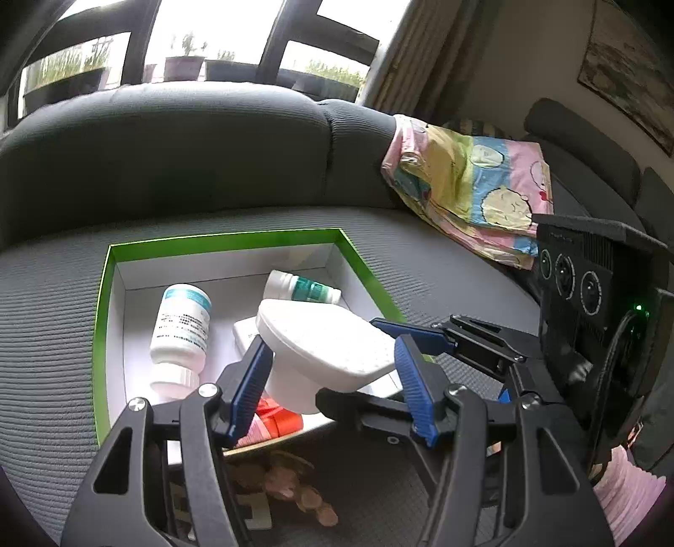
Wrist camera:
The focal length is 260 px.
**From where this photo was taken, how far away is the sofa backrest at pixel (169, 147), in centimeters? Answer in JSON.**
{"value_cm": 31.9}

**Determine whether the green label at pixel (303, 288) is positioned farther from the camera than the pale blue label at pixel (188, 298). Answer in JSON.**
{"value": true}

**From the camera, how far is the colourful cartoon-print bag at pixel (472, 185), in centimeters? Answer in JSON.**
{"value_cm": 67.0}

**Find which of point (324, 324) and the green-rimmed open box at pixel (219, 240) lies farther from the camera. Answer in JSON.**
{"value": "green-rimmed open box at pixel (219, 240)"}

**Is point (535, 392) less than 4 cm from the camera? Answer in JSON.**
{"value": false}

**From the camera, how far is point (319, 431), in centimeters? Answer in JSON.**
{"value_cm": 15.7}

